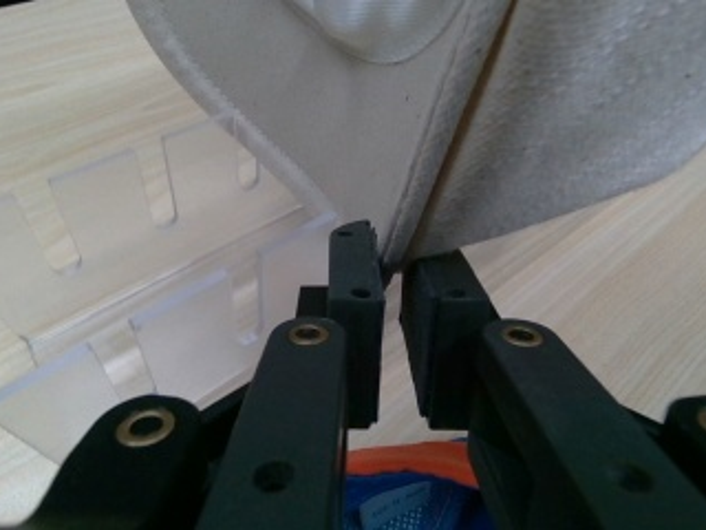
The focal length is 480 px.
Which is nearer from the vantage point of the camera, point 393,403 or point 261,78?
point 261,78

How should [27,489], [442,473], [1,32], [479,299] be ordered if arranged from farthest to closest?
[1,32]
[27,489]
[442,473]
[479,299]

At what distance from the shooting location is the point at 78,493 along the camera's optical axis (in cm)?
5.0

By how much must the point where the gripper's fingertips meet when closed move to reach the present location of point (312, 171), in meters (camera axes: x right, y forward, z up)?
(-0.019, 0.053, 0.027)

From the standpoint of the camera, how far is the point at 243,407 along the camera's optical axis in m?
0.061

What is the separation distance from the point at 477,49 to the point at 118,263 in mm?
165

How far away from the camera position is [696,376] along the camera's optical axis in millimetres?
202

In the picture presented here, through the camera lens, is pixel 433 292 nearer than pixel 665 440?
No

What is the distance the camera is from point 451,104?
8.1 centimetres

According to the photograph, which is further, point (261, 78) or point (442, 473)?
point (261, 78)

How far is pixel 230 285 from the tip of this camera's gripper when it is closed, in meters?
0.051

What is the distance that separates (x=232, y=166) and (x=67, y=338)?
0.095 m

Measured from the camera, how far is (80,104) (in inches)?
11.21

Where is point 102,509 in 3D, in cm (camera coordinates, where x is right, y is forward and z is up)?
(-2.5, 4.8, -2.5)

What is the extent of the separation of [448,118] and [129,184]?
13.0cm

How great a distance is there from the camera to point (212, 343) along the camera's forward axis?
0.495 feet

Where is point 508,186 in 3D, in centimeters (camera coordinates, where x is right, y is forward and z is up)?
(3.1, 9.4, 1.5)

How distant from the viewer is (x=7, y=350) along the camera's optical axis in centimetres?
18.7

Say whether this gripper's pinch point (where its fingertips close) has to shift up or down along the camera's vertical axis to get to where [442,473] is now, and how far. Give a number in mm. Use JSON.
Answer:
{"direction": "down", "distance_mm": 57}

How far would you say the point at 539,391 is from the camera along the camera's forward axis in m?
0.064

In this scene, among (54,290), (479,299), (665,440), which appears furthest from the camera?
(54,290)

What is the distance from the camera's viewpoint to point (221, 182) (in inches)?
7.78

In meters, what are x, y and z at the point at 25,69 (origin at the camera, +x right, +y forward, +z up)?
(-0.208, 0.303, 0.124)

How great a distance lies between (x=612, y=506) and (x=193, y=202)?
180mm

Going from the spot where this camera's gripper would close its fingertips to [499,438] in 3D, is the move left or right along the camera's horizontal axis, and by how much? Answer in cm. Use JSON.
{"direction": "right", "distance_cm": 1.8}

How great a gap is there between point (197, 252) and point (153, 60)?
179mm

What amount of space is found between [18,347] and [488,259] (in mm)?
206
